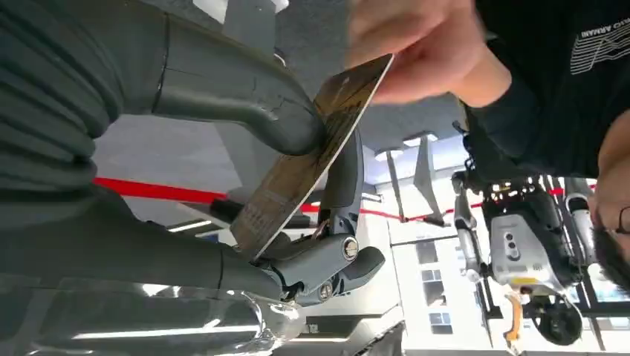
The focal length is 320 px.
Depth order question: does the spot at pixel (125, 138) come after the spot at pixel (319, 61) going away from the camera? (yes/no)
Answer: yes
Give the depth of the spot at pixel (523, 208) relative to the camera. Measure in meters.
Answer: 1.55
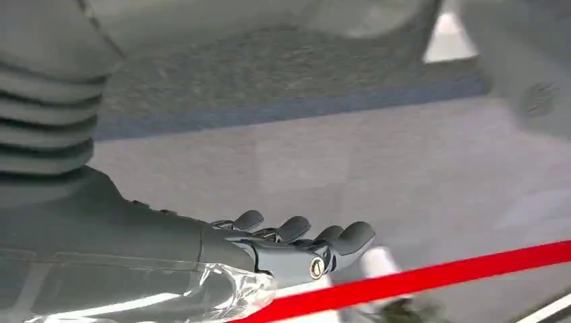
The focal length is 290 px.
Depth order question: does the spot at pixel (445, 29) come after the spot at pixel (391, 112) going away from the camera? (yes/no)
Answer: no
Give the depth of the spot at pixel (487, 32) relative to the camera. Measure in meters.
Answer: 0.91
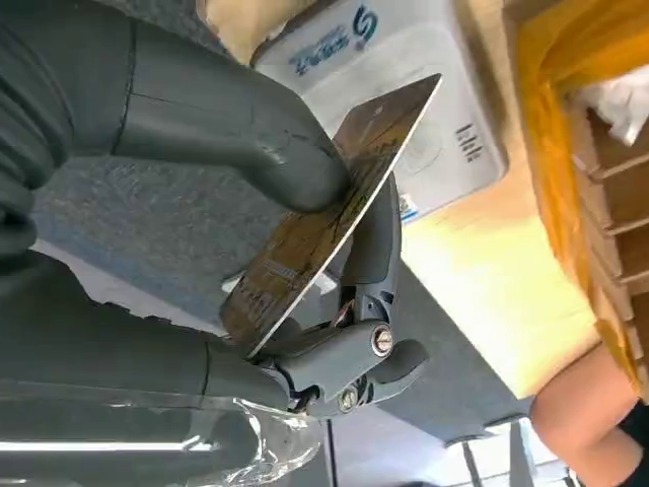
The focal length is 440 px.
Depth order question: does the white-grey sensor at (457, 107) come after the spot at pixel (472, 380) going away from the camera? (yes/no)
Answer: no
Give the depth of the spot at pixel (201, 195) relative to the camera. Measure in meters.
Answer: 1.24
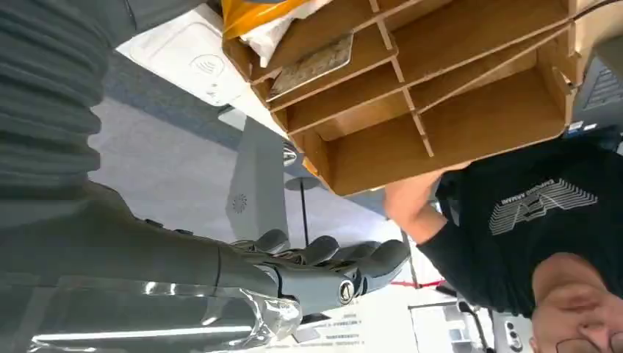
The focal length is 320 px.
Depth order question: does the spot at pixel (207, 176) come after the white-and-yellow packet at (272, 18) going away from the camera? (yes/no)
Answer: yes
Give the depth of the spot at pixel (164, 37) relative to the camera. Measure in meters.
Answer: 0.25
